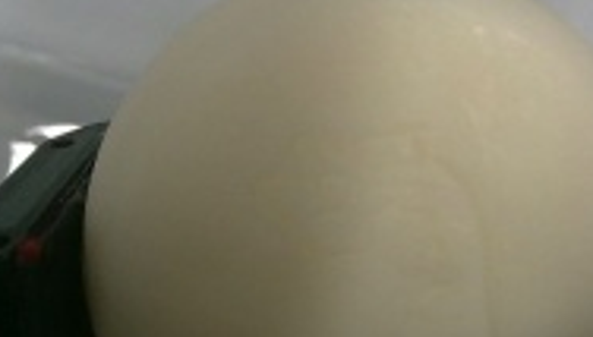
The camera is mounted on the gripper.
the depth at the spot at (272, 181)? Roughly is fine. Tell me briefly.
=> About 68 millimetres from the camera.
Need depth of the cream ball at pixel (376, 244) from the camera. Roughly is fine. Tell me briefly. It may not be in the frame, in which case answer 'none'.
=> Somewhere near 68 millimetres.
